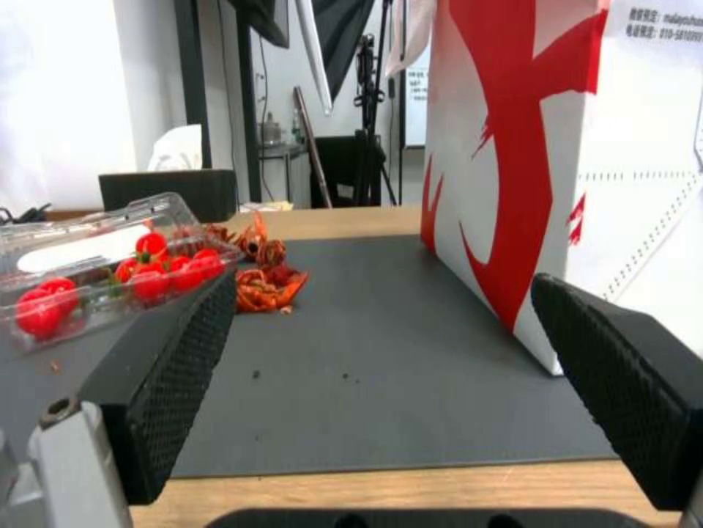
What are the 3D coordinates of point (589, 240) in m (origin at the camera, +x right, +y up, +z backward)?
(0.142, 0.011, -0.209)

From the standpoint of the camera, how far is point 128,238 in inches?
17.44

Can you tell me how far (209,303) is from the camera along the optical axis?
0.101m

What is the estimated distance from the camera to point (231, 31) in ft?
3.938

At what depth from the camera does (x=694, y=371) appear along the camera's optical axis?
0.243 feet

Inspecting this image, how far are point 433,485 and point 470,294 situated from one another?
205 mm

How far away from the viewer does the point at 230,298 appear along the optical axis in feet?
0.384

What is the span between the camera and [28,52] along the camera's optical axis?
71.8 centimetres

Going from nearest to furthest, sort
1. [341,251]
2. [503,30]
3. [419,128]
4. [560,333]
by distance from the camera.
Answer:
[560,333]
[503,30]
[341,251]
[419,128]

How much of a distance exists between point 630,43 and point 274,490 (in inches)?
10.12

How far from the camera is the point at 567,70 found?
20.2cm

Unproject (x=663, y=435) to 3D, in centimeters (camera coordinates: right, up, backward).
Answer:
(6.4, -2.6, -7.1)

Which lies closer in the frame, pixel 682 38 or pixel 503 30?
pixel 682 38

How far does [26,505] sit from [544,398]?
9.10 inches

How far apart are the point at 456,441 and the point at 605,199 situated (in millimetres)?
137

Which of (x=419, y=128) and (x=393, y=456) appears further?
(x=419, y=128)

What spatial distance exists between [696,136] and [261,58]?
8.728 feet

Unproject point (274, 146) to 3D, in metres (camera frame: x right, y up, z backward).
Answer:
(-0.401, 0.461, -1.833)

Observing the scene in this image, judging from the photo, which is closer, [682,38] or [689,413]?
[689,413]

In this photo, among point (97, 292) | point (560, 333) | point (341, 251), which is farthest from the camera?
point (341, 251)

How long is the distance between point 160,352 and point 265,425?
136mm

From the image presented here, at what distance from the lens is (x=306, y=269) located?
1.434 ft

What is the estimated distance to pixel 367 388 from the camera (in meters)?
0.229
